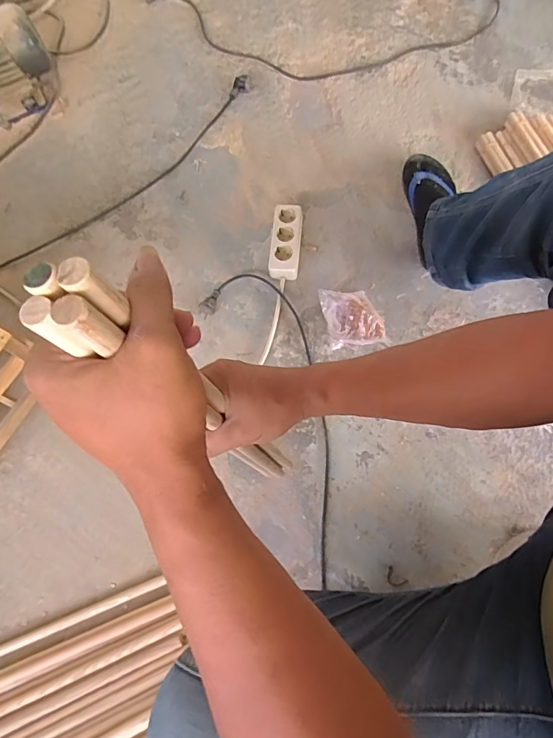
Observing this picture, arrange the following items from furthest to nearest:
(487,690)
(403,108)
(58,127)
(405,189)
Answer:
(58,127)
(403,108)
(405,189)
(487,690)

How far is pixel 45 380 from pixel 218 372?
174 mm

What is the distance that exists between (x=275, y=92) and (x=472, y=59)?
0.487 m

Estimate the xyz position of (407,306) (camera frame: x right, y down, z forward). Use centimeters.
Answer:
(26.3, -12.5, 85.5)

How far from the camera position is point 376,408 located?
0.396 meters

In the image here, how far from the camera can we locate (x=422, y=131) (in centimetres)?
99.1

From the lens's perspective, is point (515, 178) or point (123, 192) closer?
point (515, 178)

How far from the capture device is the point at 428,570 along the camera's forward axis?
0.695 metres

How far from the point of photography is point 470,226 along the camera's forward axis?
0.640 m

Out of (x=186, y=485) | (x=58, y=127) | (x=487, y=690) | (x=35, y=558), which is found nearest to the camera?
(x=186, y=485)

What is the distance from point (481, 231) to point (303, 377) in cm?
40.6

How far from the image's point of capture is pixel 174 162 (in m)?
1.071

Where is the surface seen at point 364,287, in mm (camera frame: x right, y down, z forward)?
(185, -167, 892)

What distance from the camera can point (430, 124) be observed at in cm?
98.9

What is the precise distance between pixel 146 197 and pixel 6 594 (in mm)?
830

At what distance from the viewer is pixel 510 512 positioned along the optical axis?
2.297 ft

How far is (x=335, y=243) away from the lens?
92.7cm

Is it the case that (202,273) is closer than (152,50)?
Yes

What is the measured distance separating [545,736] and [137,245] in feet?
3.307

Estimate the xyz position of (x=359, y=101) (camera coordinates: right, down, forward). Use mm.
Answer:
(206, -648, 1055)

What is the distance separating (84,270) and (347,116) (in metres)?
1.053

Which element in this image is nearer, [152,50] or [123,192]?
[123,192]

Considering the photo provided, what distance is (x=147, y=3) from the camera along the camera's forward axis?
128.0 centimetres
